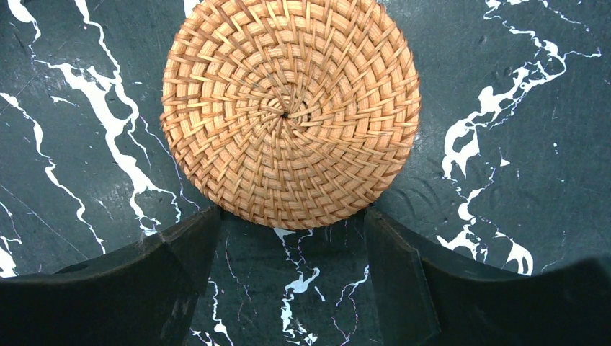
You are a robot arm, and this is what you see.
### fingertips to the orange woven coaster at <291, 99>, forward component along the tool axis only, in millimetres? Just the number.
17

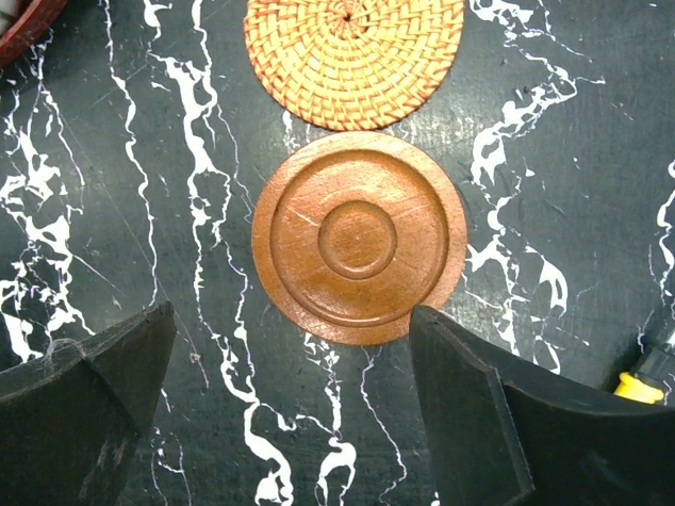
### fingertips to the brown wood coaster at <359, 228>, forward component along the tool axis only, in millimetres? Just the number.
83

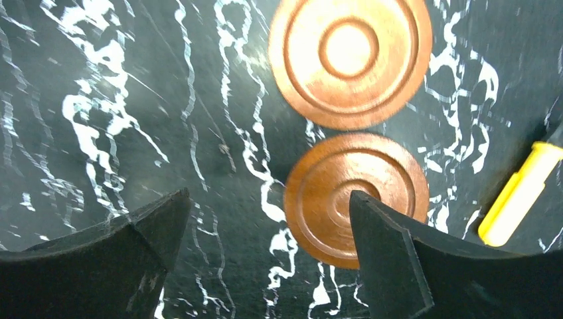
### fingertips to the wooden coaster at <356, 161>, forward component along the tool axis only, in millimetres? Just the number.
56

